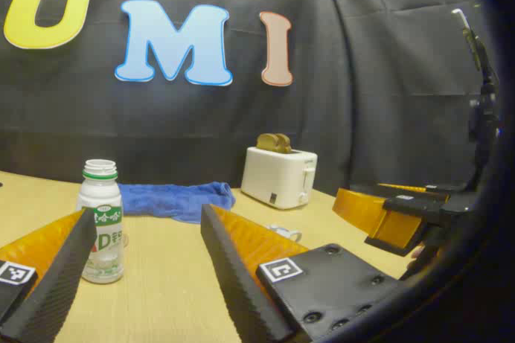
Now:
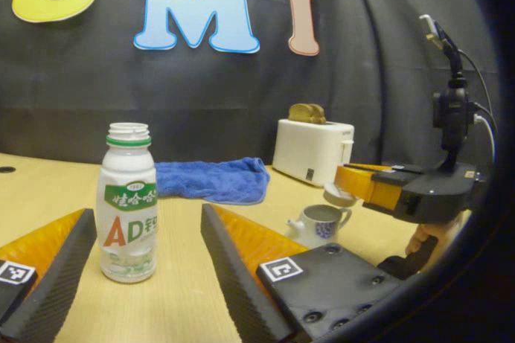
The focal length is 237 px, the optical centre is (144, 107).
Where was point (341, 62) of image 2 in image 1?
[314, 91]
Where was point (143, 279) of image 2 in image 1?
[112, 281]
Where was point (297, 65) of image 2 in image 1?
[269, 96]
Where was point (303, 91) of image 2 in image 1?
[273, 120]
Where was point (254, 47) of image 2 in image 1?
[227, 80]
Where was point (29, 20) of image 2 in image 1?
[19, 46]
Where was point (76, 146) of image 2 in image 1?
[58, 167]
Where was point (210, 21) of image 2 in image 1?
[187, 55]
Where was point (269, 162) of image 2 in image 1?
[237, 186]
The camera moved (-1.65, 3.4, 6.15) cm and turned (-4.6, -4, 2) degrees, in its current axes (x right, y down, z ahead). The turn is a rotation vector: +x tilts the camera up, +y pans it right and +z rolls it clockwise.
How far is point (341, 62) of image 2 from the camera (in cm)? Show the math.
Same point in image 1: (314, 91)
Lens distortion: too large to triangulate
Depth by eye ≈ 64.2 cm
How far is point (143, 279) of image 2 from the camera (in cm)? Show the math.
Same point in image 1: (112, 281)
Lens distortion: too large to triangulate
Depth by eye ≈ 20.6 cm
